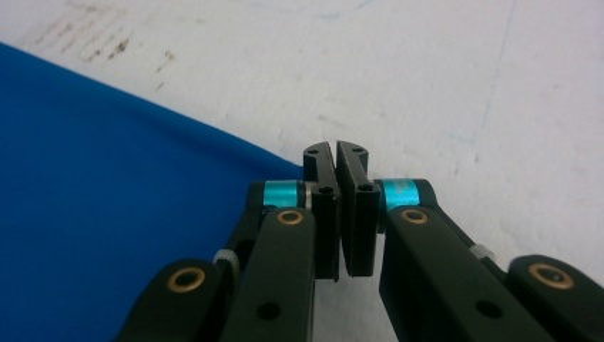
Q1. Let me know whether the spot at (244, 76) is farther from the camera than 40 cm. Answer in JSON.
A1. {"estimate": false}

Q2. distance the spot at (373, 42) and the spot at (292, 194)
Use cm. Answer in JSON.
A2. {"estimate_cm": 11.1}

Q3. Checking: how far is the spot at (522, 33) from my camera right now, in cm? Answer in JSON.
A3. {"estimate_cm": 15.4}

Q4. what is distance of the spot at (235, 183) to the camera
Use cm. Answer in JSON.
A4. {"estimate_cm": 11.6}

Q5. Between the spot at (475, 121) and the spot at (292, 194), what's closest to the camera? Answer in JSON.
A5. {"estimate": "spot at (292, 194)"}

Q6. What distance separates the spot at (235, 183) from the spot at (475, 121), in cm? Answer in JSON.
A6. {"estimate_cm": 10.2}

Q7. Check which of the spot at (373, 42) and the spot at (71, 178) is farther from the camera. Answer in JSON.
A7. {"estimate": "spot at (373, 42)"}

